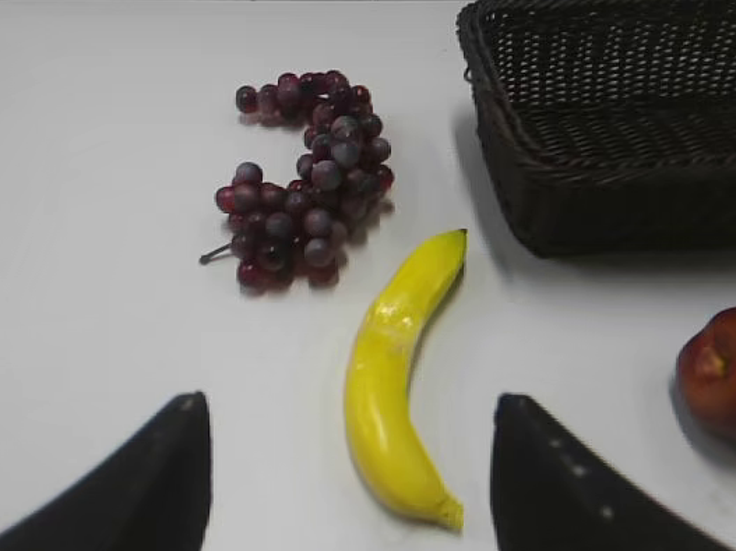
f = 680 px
Would a person facing the camera see the red apple to the right of the grape at 305,176? -> No.
If a laser pointer held at the red apple put its dot on the banana, in which direction across the image was it shining, left or right? -> Left.
In top-left-origin pixel coordinates, is the y of the red apple minus the y of the grape at 305,176 negative or positive? -> Positive.
